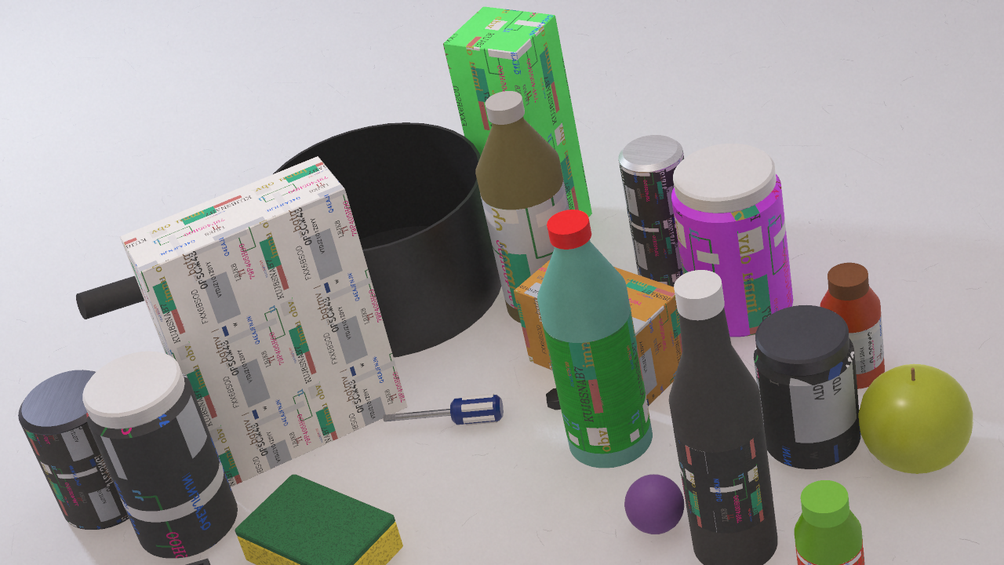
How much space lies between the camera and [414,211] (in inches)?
61.88

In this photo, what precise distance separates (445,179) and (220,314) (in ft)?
1.123

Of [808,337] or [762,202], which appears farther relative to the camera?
[762,202]

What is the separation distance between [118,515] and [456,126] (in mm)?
590

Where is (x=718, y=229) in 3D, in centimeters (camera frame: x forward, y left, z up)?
(130.0, -16.8, 4.1)

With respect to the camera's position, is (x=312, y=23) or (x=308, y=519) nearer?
(x=308, y=519)

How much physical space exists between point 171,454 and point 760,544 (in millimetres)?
427

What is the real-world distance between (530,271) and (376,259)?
0.423 feet

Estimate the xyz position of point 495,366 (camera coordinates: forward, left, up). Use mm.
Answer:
(1397, 6, -70)

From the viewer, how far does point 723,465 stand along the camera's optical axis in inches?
43.47

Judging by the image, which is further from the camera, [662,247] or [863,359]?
[662,247]

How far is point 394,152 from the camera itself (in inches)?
60.49

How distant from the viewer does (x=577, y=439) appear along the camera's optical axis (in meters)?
1.268

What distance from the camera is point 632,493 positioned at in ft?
3.912

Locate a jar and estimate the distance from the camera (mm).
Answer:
(807,387), 1177 mm

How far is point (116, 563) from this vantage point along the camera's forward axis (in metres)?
1.290

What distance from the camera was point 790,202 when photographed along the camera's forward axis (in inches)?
59.32

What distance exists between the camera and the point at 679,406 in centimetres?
109.4

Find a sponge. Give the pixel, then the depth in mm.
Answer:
(317, 528), 1231 mm
